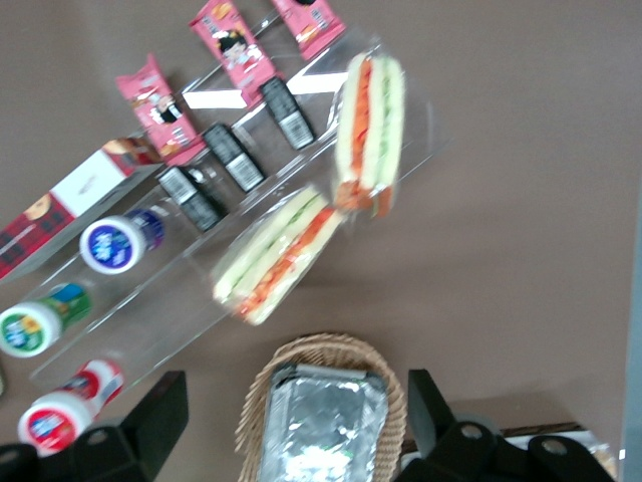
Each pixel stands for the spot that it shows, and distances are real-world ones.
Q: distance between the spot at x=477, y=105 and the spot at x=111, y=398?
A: 568 mm
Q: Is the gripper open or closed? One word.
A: Open
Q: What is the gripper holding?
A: Nothing
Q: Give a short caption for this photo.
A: Packaged snacks on a clear stand
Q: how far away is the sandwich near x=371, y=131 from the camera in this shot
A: 308 mm
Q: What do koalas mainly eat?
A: Eucalyptus leaves
